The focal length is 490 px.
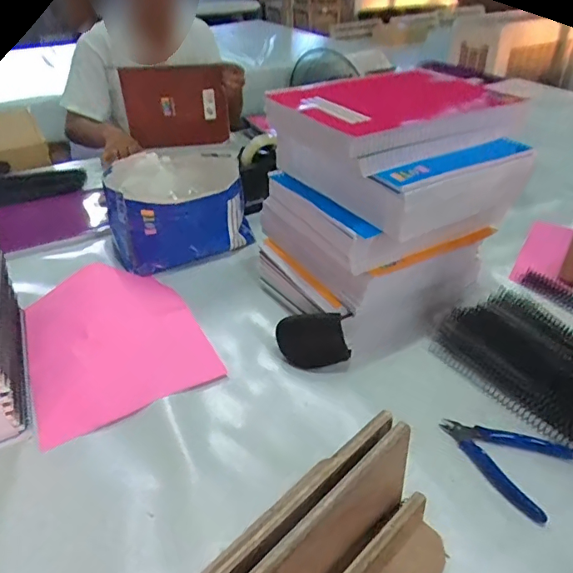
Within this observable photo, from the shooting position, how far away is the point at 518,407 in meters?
0.532

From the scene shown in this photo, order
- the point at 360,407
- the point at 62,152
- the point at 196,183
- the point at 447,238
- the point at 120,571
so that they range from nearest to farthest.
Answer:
the point at 120,571, the point at 360,407, the point at 447,238, the point at 196,183, the point at 62,152

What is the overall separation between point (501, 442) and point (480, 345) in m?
0.140

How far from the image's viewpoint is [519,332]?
2.028 ft

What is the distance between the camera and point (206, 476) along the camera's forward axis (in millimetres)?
473

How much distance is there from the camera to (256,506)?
451 millimetres

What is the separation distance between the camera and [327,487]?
1.148 feet

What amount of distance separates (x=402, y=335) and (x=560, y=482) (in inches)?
8.86

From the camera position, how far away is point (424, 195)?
494 millimetres

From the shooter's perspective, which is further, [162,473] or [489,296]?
[489,296]

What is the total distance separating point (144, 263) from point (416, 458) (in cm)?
47.2

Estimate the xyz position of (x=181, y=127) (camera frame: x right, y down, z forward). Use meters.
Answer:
(-0.244, -0.370, 1.138)

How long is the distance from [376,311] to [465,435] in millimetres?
164

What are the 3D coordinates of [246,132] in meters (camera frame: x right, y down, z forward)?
(-0.098, -0.374, 1.187)

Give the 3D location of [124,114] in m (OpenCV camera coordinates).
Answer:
(-0.383, -0.406, 1.151)

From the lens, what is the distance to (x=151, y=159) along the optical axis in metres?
0.849

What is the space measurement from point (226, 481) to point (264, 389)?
11.7 centimetres

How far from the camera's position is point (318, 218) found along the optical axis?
1.840ft

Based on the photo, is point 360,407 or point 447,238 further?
point 447,238

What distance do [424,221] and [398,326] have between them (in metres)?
0.139

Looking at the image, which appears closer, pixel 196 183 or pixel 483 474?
pixel 483 474

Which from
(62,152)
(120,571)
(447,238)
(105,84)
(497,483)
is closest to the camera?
(120,571)

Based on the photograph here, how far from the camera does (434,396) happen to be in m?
0.538
